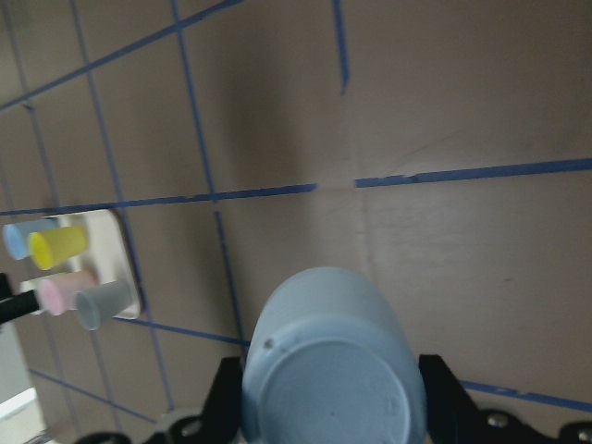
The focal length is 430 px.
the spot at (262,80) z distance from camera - 50.4 centimeters.
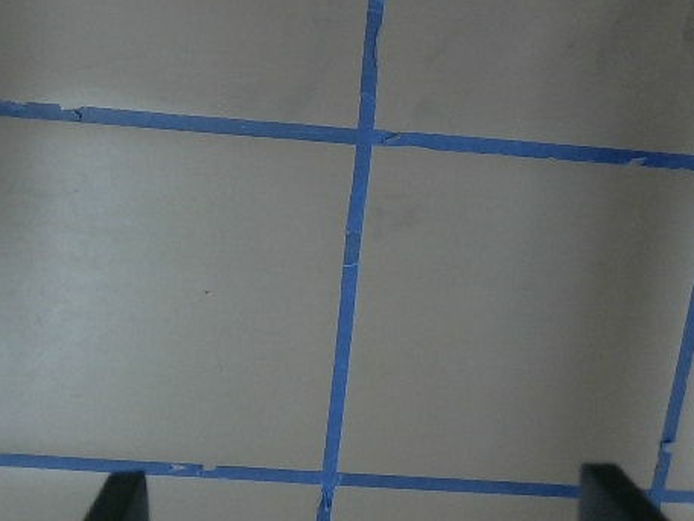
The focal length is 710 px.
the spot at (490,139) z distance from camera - 45.7 centimeters.
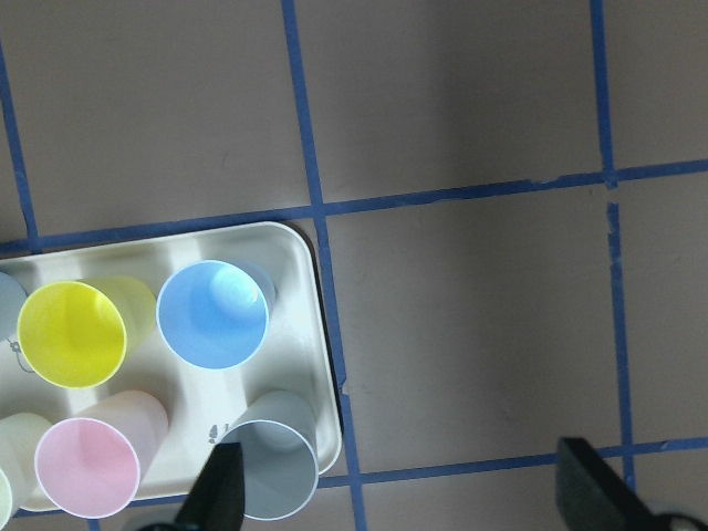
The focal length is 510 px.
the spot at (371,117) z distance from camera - 41.2 centimeters.
